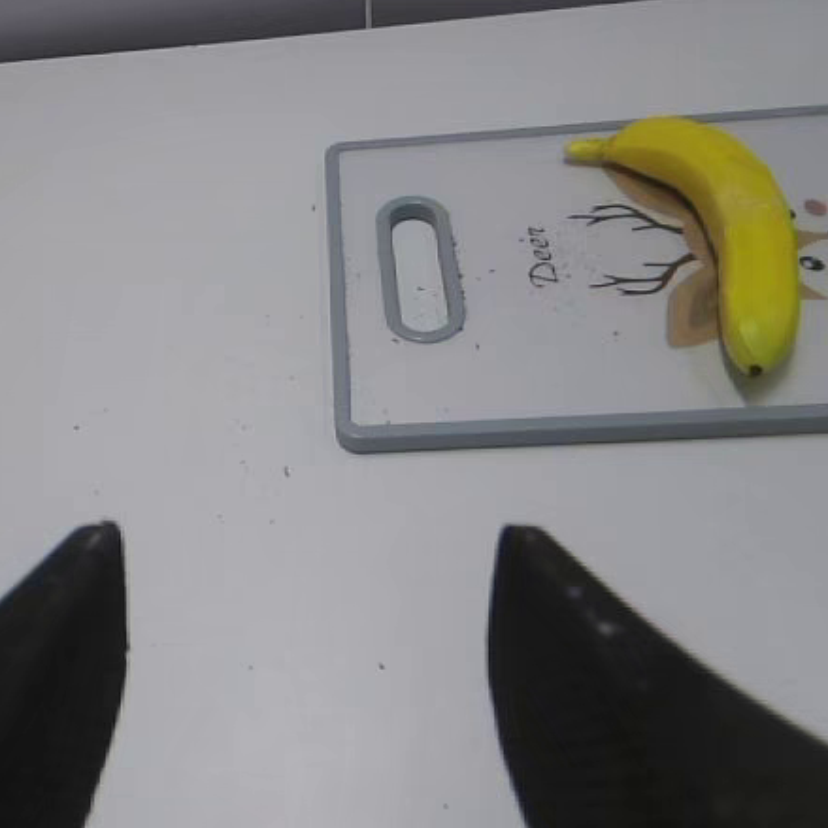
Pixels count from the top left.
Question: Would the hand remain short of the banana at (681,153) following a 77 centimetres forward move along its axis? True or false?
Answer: false

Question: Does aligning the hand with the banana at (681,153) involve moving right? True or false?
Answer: true

